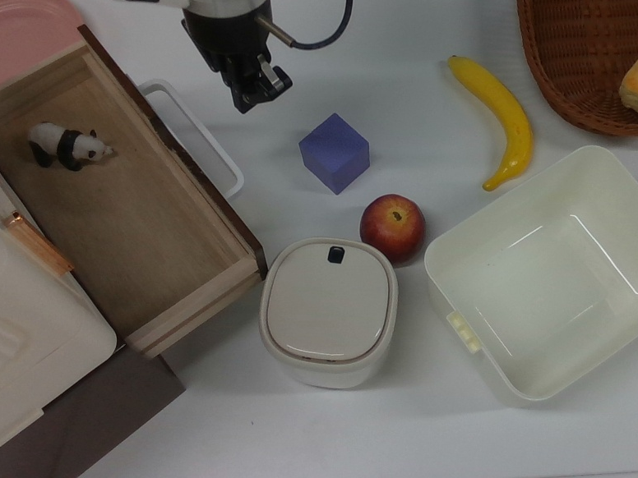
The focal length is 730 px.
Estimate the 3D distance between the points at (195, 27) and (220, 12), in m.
0.05
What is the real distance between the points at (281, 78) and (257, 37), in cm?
5.3
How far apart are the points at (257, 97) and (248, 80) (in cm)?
3.6
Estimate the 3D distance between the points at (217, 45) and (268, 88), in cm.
6.4
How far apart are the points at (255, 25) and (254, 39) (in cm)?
1.6
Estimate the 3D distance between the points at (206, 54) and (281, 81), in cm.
9.5
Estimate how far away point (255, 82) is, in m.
0.71
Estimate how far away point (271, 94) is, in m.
0.66
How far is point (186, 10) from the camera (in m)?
0.60
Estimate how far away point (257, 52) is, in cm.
64.3
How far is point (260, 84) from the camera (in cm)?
67.2
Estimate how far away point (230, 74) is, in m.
0.69
